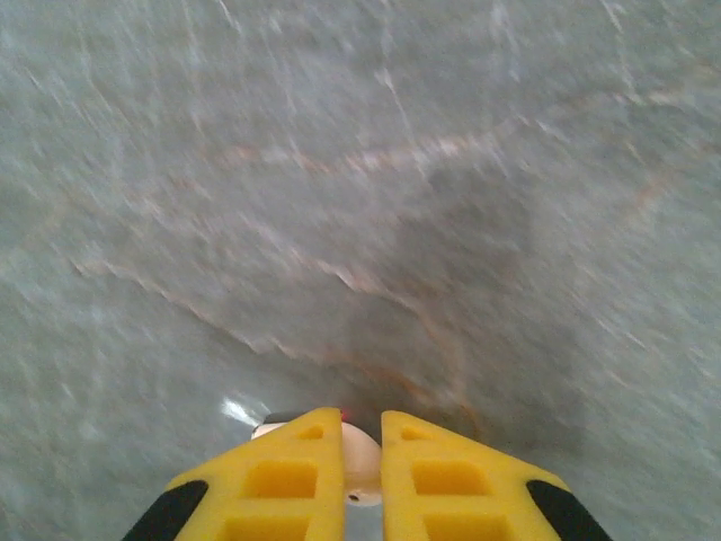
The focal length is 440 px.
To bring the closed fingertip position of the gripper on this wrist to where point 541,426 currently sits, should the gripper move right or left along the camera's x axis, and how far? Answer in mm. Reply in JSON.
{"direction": "right", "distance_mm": 37}

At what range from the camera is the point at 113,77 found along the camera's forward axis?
0.340ft

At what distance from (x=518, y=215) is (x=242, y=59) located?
6.9cm

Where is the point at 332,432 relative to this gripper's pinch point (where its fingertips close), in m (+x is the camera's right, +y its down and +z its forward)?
(-0.006, -0.005, -0.013)

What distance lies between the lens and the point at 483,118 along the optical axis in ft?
0.29

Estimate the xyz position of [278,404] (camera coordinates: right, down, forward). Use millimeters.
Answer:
(-20, 32, 103)

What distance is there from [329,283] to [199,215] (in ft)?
0.11

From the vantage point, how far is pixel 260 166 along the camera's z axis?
98 mm

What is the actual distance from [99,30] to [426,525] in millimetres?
123

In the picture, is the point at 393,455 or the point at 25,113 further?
the point at 25,113

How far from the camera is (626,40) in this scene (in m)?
0.08

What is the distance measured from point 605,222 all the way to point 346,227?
0.05 m

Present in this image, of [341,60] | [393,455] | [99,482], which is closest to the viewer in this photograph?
[393,455]

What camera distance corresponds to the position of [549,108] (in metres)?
0.09

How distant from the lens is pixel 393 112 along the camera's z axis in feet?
0.30

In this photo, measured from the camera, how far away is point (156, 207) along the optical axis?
0.343 feet

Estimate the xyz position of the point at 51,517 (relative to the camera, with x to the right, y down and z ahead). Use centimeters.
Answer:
(-8.7, 6.9, 12.1)

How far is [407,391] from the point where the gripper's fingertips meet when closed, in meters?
0.01

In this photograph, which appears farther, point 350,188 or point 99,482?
point 99,482

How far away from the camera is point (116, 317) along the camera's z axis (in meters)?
0.11

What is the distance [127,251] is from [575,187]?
102 millimetres

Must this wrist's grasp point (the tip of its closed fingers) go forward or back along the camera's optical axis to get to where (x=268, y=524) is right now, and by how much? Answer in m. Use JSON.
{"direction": "back", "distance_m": 0.035}

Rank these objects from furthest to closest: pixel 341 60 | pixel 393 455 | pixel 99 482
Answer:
pixel 99 482
pixel 341 60
pixel 393 455

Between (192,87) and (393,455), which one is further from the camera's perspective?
(192,87)

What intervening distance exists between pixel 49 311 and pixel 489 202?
113 mm

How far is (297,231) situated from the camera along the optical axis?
0.10m

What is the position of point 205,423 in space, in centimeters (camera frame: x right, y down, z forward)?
(-3.9, 3.8, 10.8)
